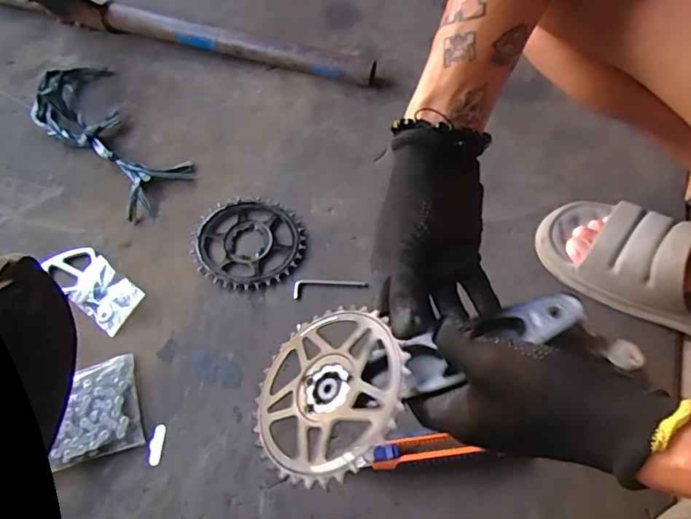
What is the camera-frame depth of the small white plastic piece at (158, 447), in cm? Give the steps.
Edges: (159, 424), (152, 466)
Real size across the view ≈ 4.3 cm
Size in pixels = √((159 − 152)² + (466 − 424)²) = 43 px
Focal length ≈ 510 px
Depth = focal length × real size / size in pixels = 510 × 4.3 / 43 = 51.0 cm
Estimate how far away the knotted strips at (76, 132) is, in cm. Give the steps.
Edges: (36, 88), (154, 212)
Real size across the view ≈ 23.0 cm
Size in pixels = √((154 − 36)² + (212 − 88)²) = 171 px
Depth = focal length × real size / size in pixels = 510 × 23.0 / 171 = 68.6 cm
